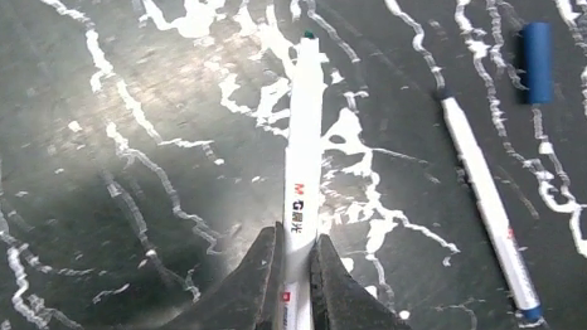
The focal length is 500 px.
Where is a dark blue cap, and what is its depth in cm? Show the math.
Pixel: (535, 62)
Edge pixels: (536, 23), (539, 103)
Span in pixels = sqrt((539 - 536)^2 + (103 - 23)^2) = 80 px
True span ≈ 4.2 cm
Depth = focal length * true span / span in pixels = 500 * 4.2 / 80 = 26.2 cm
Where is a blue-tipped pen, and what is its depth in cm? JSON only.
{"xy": [489, 205], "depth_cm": 25.3}
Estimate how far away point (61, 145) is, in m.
0.193
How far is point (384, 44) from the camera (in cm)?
23.8
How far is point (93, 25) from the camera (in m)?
0.195
